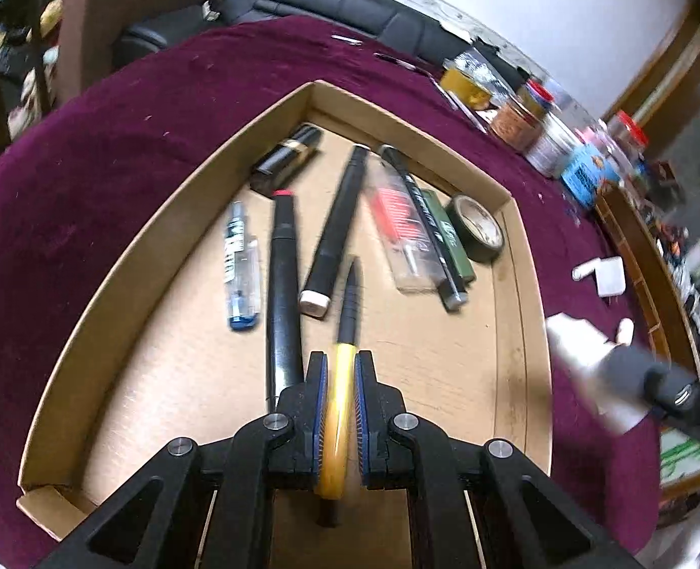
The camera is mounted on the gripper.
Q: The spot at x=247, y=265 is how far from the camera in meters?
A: about 0.131 m
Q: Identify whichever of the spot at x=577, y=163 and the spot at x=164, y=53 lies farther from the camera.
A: the spot at x=577, y=163
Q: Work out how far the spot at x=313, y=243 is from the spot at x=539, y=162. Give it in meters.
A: about 0.512 m
